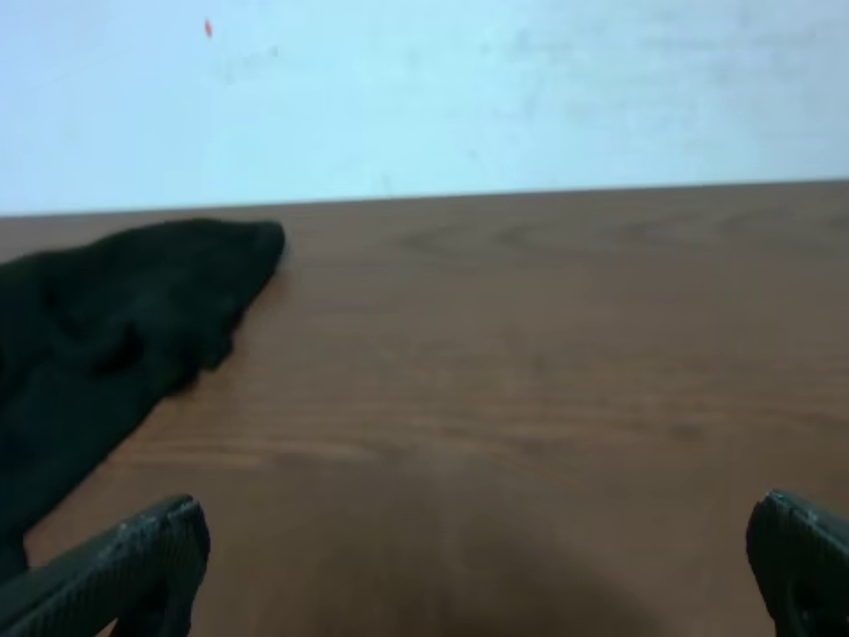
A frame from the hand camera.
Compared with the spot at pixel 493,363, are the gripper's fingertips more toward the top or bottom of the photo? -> bottom
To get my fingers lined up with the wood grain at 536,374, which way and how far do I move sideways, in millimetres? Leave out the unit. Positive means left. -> -36
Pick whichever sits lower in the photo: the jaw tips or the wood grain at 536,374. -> the jaw tips
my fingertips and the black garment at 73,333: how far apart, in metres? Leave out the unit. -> 0.373
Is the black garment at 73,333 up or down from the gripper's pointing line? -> down
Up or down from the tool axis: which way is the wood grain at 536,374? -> down
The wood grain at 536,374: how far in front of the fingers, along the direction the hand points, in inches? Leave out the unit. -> 9.7
